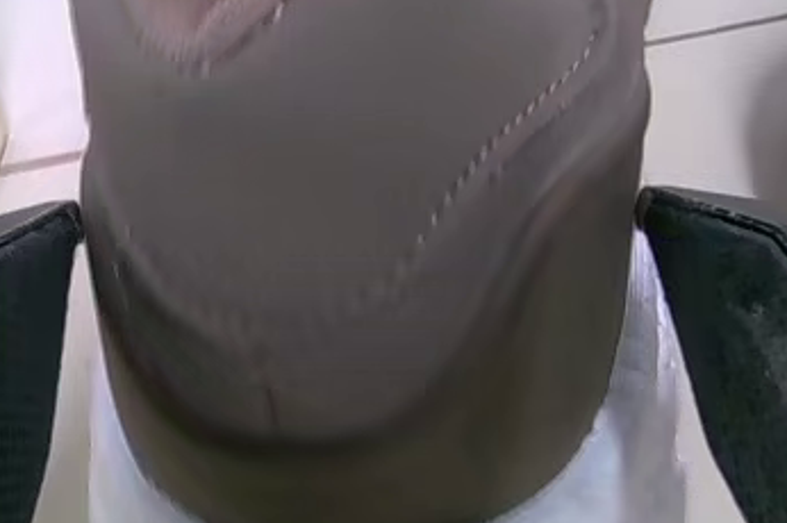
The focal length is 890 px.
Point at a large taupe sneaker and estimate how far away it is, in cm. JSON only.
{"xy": [394, 48], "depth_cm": 7.8}
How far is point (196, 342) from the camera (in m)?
0.080
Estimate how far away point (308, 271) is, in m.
0.077
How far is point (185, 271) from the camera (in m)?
0.082
